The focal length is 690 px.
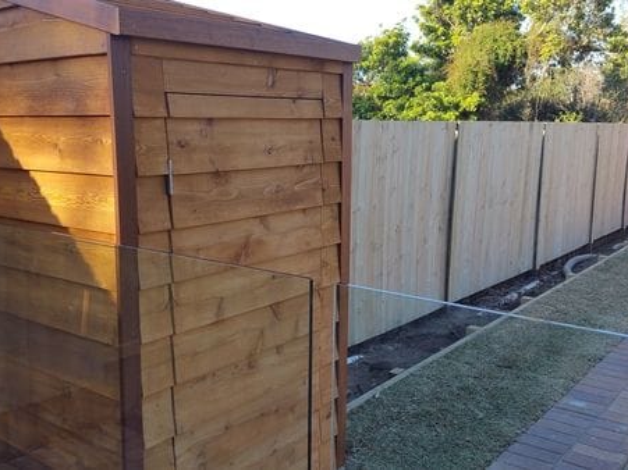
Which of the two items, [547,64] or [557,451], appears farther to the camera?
[547,64]

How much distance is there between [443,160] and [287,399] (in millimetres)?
4341

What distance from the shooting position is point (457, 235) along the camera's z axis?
664cm

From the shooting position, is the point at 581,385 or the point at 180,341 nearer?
the point at 180,341

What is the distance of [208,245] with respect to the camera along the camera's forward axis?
2418mm

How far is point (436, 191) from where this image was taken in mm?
6292

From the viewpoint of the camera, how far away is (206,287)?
85.1 inches

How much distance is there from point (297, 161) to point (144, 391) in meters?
1.09

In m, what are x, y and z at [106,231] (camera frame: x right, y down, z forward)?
(-0.65, -0.01, 2.14)

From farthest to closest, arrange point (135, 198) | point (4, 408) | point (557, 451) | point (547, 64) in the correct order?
point (547, 64), point (557, 451), point (4, 408), point (135, 198)

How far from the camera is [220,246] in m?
2.47

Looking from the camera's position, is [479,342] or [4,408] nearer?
[4,408]

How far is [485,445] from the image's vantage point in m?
3.43

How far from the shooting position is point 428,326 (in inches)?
110

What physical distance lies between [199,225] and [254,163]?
0.35 meters

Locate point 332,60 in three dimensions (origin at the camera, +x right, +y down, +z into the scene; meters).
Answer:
(0.07, -0.72, 2.87)

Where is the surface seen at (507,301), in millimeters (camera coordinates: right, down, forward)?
(2019, 692, 7359)

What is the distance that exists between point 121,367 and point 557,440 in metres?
2.06

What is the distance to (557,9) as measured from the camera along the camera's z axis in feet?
56.9

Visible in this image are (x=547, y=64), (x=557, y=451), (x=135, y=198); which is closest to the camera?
(x=135, y=198)

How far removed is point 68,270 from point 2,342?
0.55 m

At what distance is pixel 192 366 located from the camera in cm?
225

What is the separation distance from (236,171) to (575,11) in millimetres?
17260
